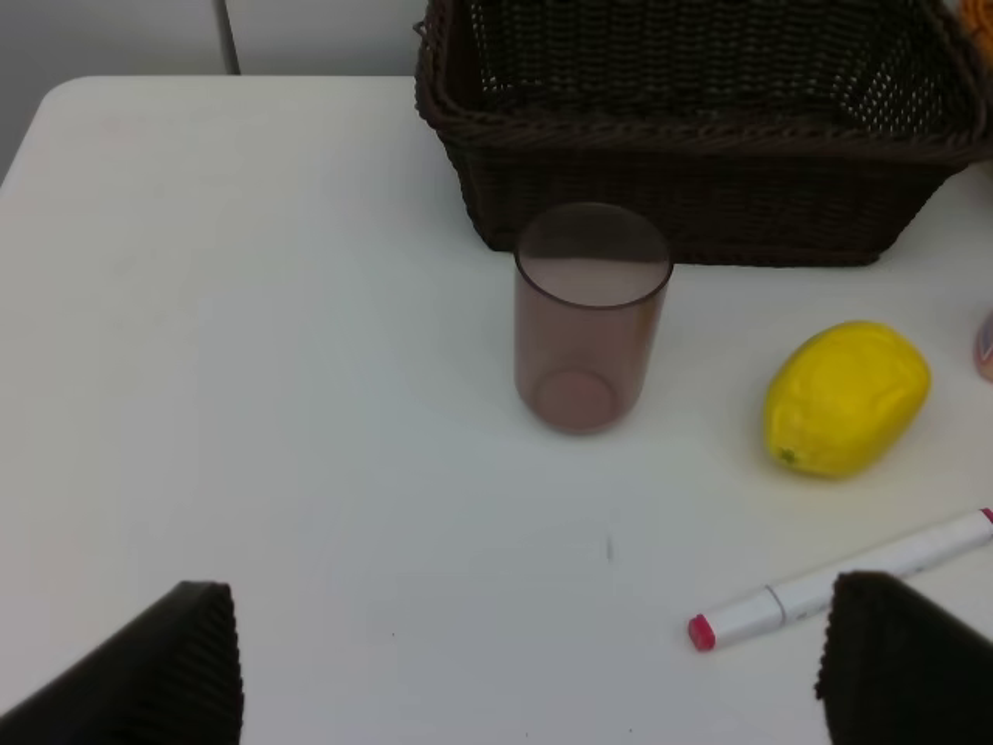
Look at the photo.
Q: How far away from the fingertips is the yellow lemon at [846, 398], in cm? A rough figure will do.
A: 32 cm
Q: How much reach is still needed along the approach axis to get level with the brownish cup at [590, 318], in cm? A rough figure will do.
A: 26 cm
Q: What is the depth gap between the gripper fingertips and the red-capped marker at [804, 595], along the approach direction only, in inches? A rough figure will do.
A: 9 in
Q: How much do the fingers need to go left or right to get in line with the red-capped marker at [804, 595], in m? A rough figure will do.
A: Right by 0.12 m
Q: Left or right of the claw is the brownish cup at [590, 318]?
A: Right
